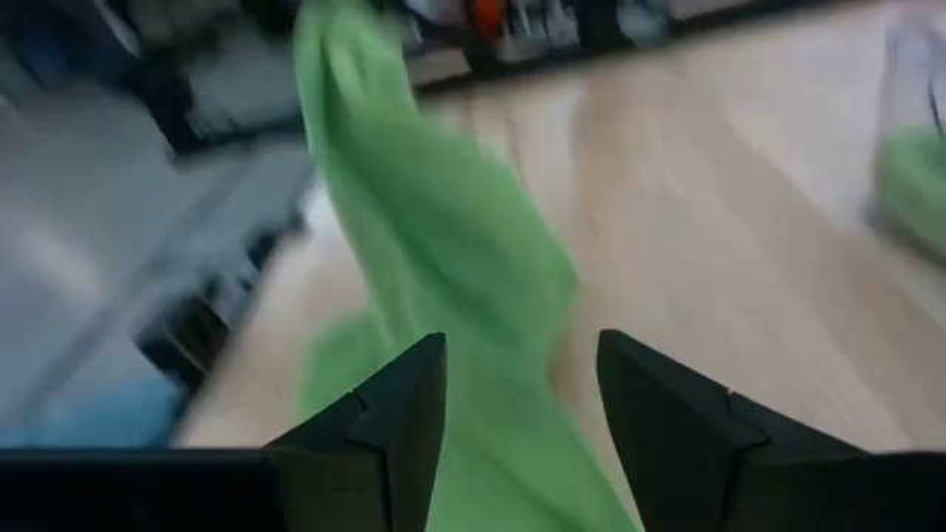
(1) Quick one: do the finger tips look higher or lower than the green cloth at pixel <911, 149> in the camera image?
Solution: lower
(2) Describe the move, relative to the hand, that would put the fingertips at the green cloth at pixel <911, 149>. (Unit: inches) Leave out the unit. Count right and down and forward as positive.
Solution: +9.0, -1.0, +6.7
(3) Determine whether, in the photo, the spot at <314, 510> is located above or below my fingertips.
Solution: below
